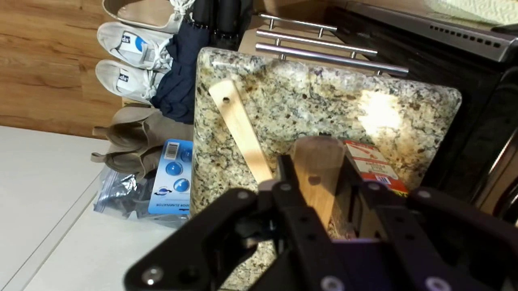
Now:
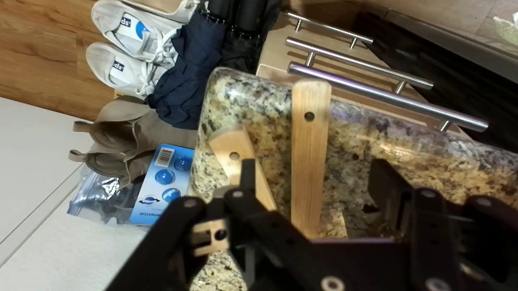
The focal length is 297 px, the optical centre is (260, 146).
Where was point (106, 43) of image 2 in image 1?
[111, 59]
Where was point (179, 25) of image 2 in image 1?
[170, 35]
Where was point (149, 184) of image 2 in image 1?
[161, 176]
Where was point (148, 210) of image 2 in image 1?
[163, 201]
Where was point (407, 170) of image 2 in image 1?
[342, 101]
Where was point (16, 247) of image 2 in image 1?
[52, 249]
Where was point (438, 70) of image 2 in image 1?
[385, 41]
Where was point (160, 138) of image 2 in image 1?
[166, 133]
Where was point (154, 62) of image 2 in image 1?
[154, 69]
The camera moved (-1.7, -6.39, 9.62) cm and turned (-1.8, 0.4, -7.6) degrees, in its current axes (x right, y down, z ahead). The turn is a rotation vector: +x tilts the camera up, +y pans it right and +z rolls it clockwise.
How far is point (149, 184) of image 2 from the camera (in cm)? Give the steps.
Match in image 1: (161, 176)
Lens distortion: small
Without the rotation = (161, 176) rotated by (1.8, -0.4, 7.6) degrees = (156, 153)
Disparity in y = 153 - 184 = -31 px
Pixels from centre = 153 - 146 = 7 px
Depth = (focal length * move down - pixels from centre * move ahead) / disparity = (297 * (-6.39) - 7 * 9.62) / (-31) = (-1897.83 - 67.34) / (-31) = -1965.17 / (-31) = 63.4 cm
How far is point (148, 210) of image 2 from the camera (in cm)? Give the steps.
Match in image 1: (163, 201)
Lens distortion: small
Without the rotation = (163, 201) rotated by (1.8, -0.4, 7.6) degrees = (155, 178)
Disparity in y = 178 - 210 = -32 px
Pixels from centre = 178 - 146 = 32 px
Depth = (focal length * move down - pixels from centre * move ahead) / disparity = (297 * (-6.39) - 32 * 9.62) / (-32) = (-1897.83 - 307.84) / (-32) = -2205.67 / (-32) = 68.9 cm
